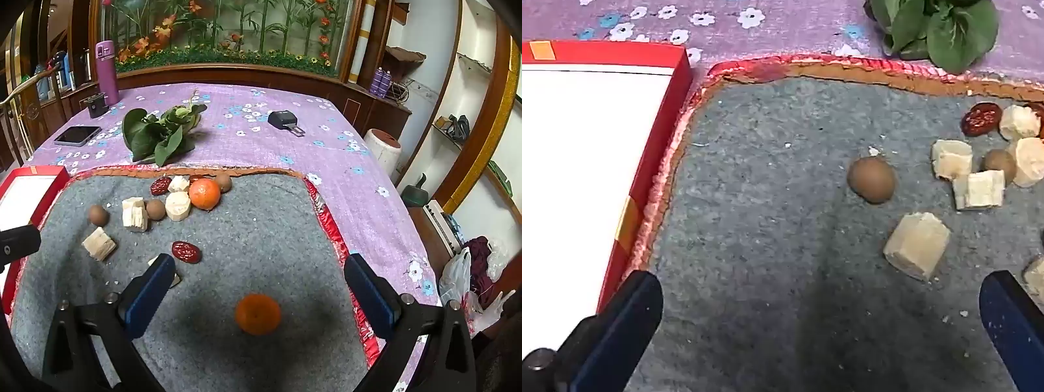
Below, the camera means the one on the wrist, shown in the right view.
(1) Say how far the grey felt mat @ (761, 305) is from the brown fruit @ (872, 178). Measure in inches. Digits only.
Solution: 3.4
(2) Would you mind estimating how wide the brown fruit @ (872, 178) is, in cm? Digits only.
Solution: 2.9
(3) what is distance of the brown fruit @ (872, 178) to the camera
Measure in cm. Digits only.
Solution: 21.0
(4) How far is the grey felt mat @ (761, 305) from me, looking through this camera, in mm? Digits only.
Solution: 186
